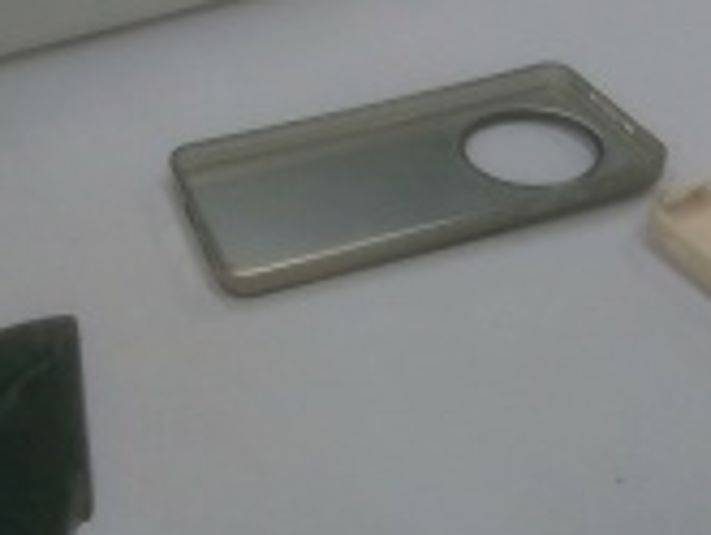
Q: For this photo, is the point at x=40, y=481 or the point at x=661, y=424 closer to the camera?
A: Pretty sure it's the point at x=40, y=481.
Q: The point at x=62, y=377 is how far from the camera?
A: 9.1 cm, roughly.
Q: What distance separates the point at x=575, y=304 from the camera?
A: Roughly 28.9 cm.
